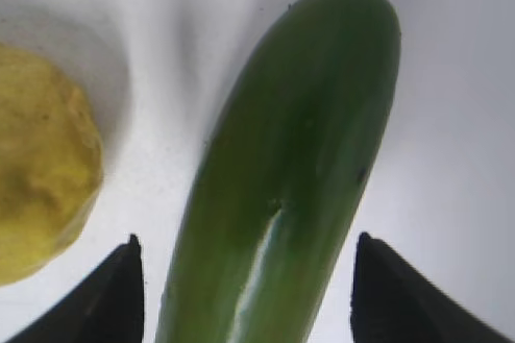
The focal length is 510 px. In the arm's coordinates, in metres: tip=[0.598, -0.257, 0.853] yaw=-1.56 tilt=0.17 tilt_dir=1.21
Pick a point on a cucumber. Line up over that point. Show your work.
Cucumber: pixel (285, 168)
Going straight down, the gripper lands at: (254, 237)
Error right in the image ≈ 0.007 m
Error up in the image ≈ 0.018 m
Image right, in the arm's axes = (cos(yaw), sin(yaw)) = (cos(-1.56), sin(-1.56)) = (0.011, -1.000)
Image up, in the arm's axes = (-sin(yaw), cos(yaw)) = (1.000, 0.011)
Move = error right * image right + error up * image up = 0.007 * (0.011, -1.000) + 0.018 * (1.000, 0.011) = (0.018, -0.007) m
Goal = tip + move = (0.598, -0.257) + (0.018, -0.007) = (0.616, -0.264) m
Distance to move = sqrt(0.018^2 + (-0.007)^2) = 0.019 m
Lined up before the move (within 0.02 m)? 0.019 < 0.02, so yes
